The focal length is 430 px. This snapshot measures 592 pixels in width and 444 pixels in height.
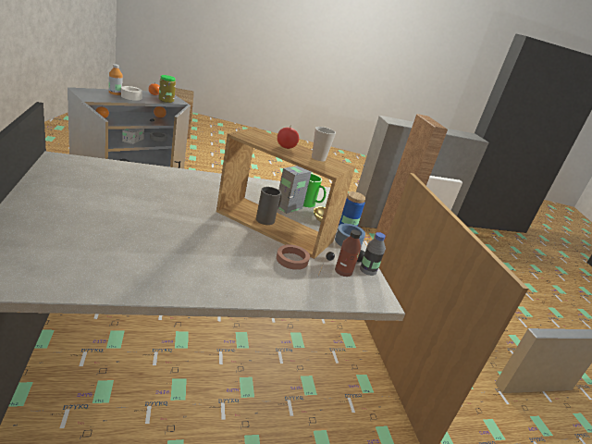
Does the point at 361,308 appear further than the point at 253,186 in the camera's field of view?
No

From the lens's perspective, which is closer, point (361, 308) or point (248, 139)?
point (361, 308)

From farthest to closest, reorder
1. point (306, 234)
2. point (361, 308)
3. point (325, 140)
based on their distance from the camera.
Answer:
point (306, 234)
point (325, 140)
point (361, 308)

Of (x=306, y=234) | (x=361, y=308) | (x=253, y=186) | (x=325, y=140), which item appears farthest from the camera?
(x=253, y=186)

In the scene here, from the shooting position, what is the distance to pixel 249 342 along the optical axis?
2.003 metres

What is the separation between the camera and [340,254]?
4.300ft

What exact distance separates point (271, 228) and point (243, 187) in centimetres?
21.7

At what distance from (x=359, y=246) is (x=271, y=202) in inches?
13.53

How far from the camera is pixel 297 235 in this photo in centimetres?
146.8

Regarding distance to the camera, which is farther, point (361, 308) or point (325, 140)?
point (325, 140)

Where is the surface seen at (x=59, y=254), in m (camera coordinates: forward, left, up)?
(1.147, 0.605, -0.084)

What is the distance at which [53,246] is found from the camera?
1.171 meters

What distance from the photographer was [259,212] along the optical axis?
4.836 ft

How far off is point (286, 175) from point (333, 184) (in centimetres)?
34.9

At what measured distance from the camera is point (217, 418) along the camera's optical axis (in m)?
1.636

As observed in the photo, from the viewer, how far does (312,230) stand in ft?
4.981

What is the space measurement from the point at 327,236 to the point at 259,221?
24.6 centimetres

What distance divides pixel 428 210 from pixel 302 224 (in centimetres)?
60.2

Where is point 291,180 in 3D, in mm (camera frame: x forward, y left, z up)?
(1557, 14, 149)

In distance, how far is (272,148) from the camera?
1.353m

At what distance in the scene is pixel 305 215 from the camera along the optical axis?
1.632 meters

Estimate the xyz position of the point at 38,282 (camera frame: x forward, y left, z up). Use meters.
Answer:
(1.044, 0.599, -0.141)

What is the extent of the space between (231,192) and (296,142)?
1.056 feet
